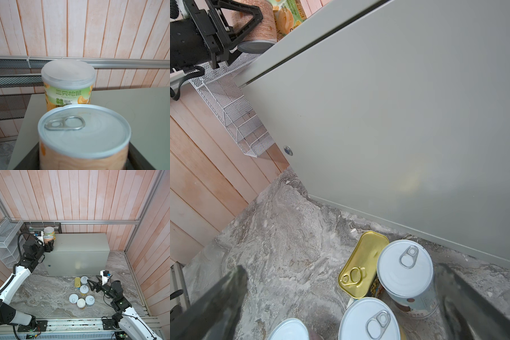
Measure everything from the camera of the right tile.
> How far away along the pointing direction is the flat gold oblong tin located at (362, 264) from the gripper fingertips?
Approximately 141 millimetres
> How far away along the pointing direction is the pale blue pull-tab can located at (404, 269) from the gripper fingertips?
Approximately 109 millimetres
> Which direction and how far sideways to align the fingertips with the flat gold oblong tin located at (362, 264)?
Right: 42 millimetres
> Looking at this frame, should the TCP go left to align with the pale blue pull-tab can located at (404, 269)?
No
